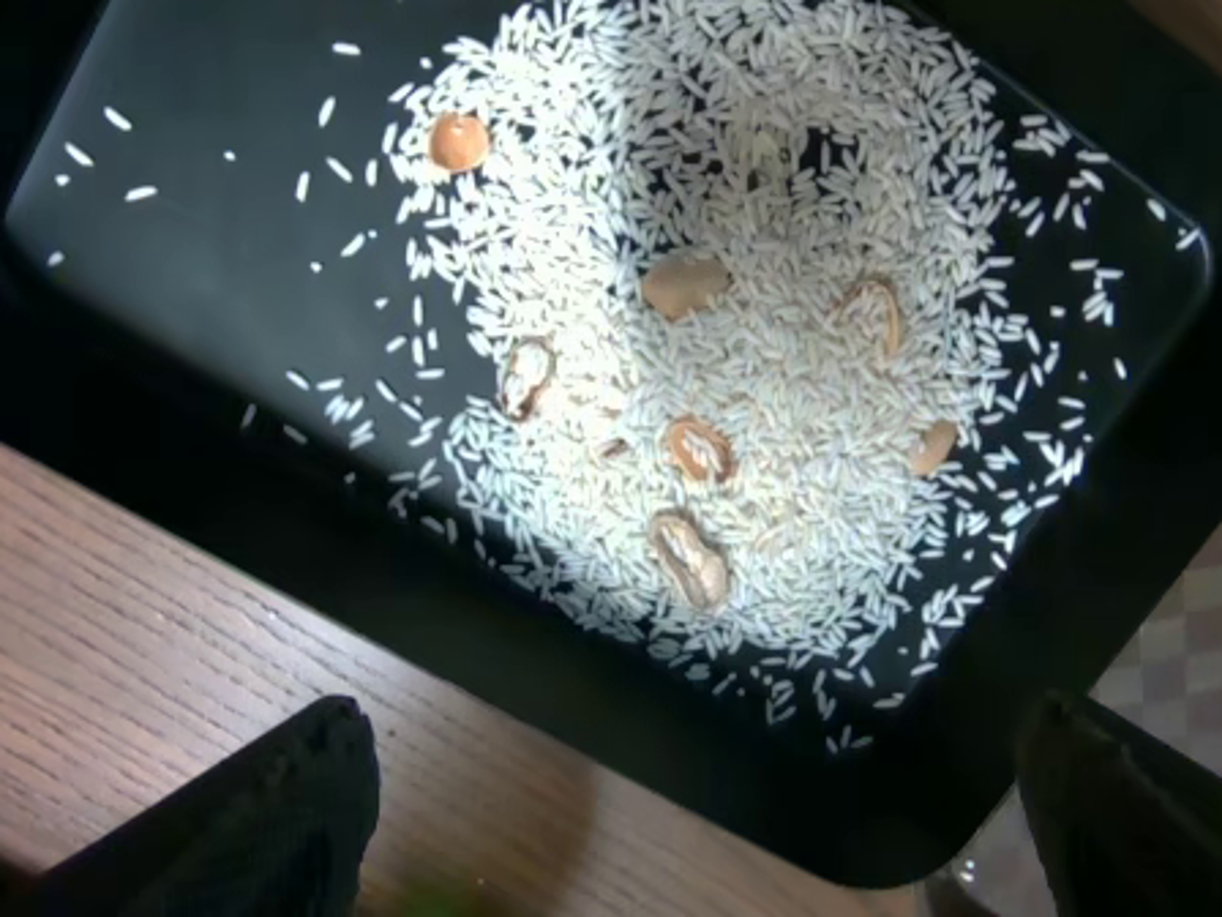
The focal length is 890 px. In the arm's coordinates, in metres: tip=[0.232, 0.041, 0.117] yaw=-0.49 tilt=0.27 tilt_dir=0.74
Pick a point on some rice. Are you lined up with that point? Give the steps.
Rice: pixel (604, 541)
Spot straight below the gripper: (643, 464)
Offset right in the image ≈ -0.010 m
Offset up in the image ≈ -0.020 m
Image right, in the arm's axes = (cos(yaw), sin(yaw)) = (cos(-0.49), sin(-0.49)) = (0.882, -0.471)
Image up, in the arm's axes = (-sin(yaw), cos(yaw)) = (0.471, 0.882)
Move = offset right * image right + offset up * image up = -0.010 * (0.882, -0.471) + (-0.020) * (0.471, 0.882) = (-0.018, -0.013) m
Target = tip + move = (0.232, 0.041) + (-0.018, -0.013) = (0.214, 0.028) m
Distance to move = sqrt((-0.018)^2 + (-0.013)^2) = 0.022 m
Lined up (within 0.02 m)? 0.022 >= 0.02, so no
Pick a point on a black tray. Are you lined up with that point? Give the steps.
Black tray: pixel (1122, 615)
Spot straight below the gripper: (643, 464)
Offset right in the image ≈ 0.108 m
Offset up in the image ≈ -0.031 m
Image right, in the arm's axes = (cos(yaw), sin(yaw)) = (cos(-0.49), sin(-0.49)) = (0.882, -0.471)
Image up, in the arm's axes = (-sin(yaw), cos(yaw)) = (0.471, 0.882)
Move = offset right * image right + offset up * image up = 0.108 * (0.882, -0.471) + (-0.031) * (0.471, 0.882) = (0.081, -0.078) m
Target = tip + move = (0.232, 0.041) + (0.081, -0.078) = (0.313, -0.037) m
Distance to move = sqrt(0.081^2 + (-0.078)^2) = 0.112 m
Lined up (within 0.02 m)? 0.112 >= 0.02, so no
